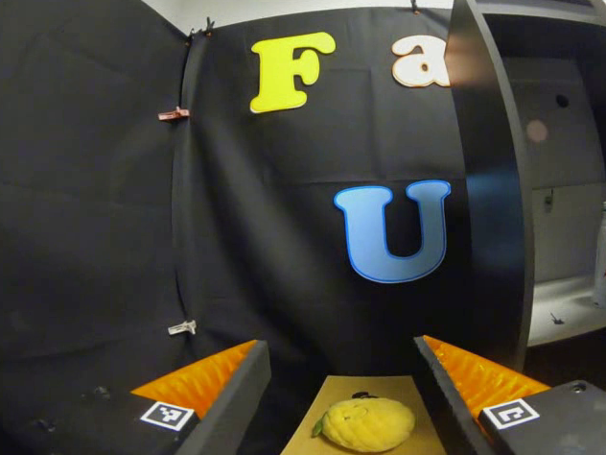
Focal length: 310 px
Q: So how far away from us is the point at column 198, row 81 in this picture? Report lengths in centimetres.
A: About 86.8 cm
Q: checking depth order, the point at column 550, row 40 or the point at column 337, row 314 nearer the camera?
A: The point at column 550, row 40
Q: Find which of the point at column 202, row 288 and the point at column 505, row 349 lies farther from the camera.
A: The point at column 202, row 288
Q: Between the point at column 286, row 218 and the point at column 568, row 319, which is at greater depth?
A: The point at column 286, row 218
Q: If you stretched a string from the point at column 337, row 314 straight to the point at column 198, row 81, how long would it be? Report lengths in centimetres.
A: About 93.4 cm
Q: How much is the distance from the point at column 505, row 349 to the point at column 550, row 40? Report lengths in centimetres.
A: About 69.9 cm
